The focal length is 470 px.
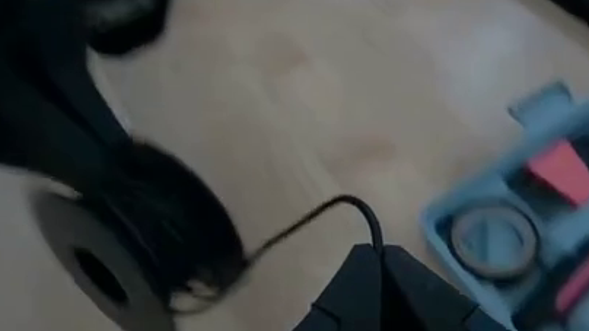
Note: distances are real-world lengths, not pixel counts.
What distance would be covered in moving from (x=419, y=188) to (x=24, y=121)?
0.192m

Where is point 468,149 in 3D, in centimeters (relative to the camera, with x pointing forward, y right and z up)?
(27.6, 10.4, 1.0)

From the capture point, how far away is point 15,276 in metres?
0.273

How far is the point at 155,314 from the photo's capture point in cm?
15.0

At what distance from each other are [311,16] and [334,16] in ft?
0.058

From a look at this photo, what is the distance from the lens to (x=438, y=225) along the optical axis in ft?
0.754

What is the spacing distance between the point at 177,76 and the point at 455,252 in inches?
8.93

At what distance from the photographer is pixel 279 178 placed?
0.285 m

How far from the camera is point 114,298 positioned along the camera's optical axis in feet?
0.547

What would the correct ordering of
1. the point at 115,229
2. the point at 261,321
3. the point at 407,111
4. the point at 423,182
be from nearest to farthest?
1. the point at 115,229
2. the point at 261,321
3. the point at 423,182
4. the point at 407,111

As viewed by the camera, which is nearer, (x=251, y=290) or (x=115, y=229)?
(x=115, y=229)

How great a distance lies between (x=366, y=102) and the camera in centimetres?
30.8

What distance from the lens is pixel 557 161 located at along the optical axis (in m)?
0.242

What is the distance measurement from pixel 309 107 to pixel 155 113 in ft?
0.342

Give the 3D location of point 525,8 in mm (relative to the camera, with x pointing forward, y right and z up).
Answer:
(336, 169, 115)

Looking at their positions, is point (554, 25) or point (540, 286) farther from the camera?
point (554, 25)

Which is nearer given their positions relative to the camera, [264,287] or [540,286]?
[540,286]

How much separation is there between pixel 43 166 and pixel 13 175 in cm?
15.8

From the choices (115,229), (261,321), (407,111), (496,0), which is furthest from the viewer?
(496,0)

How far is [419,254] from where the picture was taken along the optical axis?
0.245m

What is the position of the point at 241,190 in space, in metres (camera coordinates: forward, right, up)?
(0.284, -0.031, -0.015)

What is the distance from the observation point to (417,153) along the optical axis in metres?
0.280
